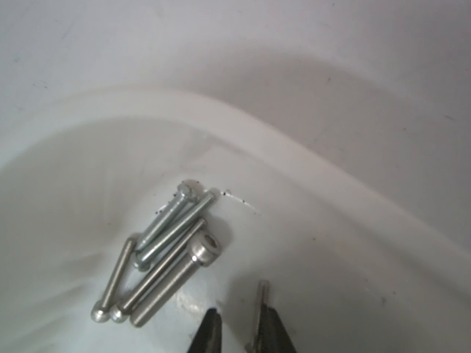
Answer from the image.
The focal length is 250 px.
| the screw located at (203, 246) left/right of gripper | left |
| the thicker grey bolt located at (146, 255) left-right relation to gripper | left |
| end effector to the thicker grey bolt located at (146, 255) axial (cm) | 2 |
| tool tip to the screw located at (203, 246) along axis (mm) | 18 |
